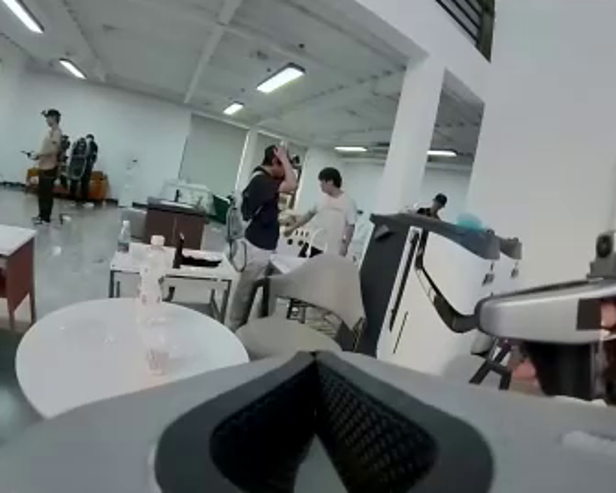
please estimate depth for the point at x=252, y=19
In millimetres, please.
The range from the camera to the point at x=252, y=19 is 2203 mm.
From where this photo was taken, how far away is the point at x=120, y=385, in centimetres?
The depth of the point at x=120, y=385 is 44.7 cm.
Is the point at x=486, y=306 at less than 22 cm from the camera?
yes
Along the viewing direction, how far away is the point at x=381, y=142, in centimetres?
The depth of the point at x=381, y=142 is 538.8 cm.
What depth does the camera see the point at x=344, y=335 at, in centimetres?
Relative to the camera, the point at x=344, y=335 sits at a depth of 176.7 cm.
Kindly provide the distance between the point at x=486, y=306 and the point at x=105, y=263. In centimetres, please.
The actual distance between the point at x=486, y=306 and the point at x=105, y=263 is close to 370.1 cm.
